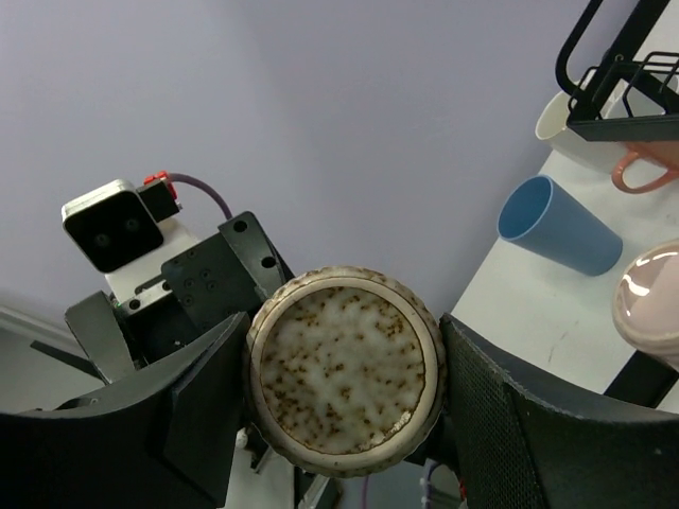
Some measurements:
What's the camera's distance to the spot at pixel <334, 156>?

0.720 m

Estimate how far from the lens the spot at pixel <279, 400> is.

0.123 m

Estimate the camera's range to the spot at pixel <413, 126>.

0.720 m

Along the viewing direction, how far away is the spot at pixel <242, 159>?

0.705 m

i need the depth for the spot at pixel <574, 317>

0.512 m

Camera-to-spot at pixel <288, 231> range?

0.750 m

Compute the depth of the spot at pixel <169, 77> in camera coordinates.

0.653 m

